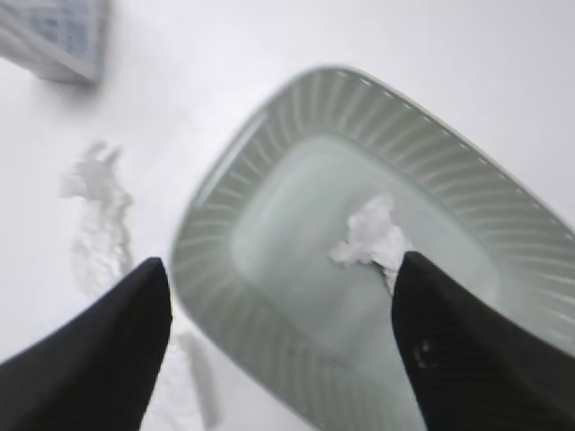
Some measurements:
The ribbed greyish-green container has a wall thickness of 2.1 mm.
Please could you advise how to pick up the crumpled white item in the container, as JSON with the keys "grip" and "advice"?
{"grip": "gentle pinch", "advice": "Lower the open fingers around it, close them lightly, and lift straight up without catching the container's walls."}
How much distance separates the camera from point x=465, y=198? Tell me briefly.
Roughly 27.5cm from the viewpoint.
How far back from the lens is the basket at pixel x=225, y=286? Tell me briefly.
That's 27.4cm.
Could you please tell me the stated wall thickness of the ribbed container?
The stated wall thickness of the ribbed container is 2.1 mm.
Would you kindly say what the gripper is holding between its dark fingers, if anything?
The gripper does not appear to be holding anything between its fingers.
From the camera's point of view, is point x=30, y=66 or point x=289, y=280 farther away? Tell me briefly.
Point x=289, y=280 sits farther back.
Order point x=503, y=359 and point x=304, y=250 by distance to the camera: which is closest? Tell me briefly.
Point x=503, y=359 is nearer the lens.
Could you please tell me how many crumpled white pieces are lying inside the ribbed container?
Just one.
